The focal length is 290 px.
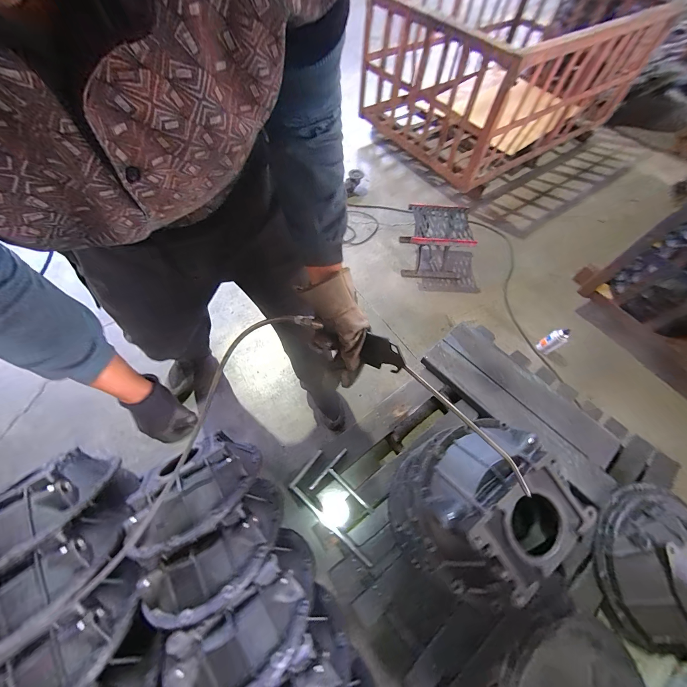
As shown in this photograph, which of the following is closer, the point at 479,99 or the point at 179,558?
the point at 179,558

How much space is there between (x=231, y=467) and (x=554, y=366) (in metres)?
1.35

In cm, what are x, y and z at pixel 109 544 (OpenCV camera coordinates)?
(-63.0, 54.2, 78.2)

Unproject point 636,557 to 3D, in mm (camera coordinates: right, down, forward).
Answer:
(791, 576, 782)

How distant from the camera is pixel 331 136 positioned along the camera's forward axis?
38.4cm

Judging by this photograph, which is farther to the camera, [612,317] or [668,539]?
[612,317]

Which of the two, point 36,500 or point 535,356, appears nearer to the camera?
point 36,500

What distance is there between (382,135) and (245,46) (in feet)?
6.60

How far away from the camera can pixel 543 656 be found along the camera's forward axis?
0.71 meters

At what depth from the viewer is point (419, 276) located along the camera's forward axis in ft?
4.88

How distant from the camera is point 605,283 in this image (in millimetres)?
1327

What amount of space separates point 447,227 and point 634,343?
94.7cm

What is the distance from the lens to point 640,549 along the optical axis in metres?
0.78

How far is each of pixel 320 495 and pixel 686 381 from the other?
1.53 metres

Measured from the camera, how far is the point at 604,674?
689 mm

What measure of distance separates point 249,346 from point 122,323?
2.083ft

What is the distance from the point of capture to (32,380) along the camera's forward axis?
1166 millimetres

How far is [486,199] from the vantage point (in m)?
1.72

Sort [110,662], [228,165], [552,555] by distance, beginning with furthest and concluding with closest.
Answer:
[110,662] > [552,555] > [228,165]

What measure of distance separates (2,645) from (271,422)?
76.4 centimetres

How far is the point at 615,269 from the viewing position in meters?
1.32

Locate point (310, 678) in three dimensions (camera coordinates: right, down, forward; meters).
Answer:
(-0.069, 0.705, 0.611)

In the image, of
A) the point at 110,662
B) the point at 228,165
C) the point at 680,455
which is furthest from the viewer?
the point at 680,455
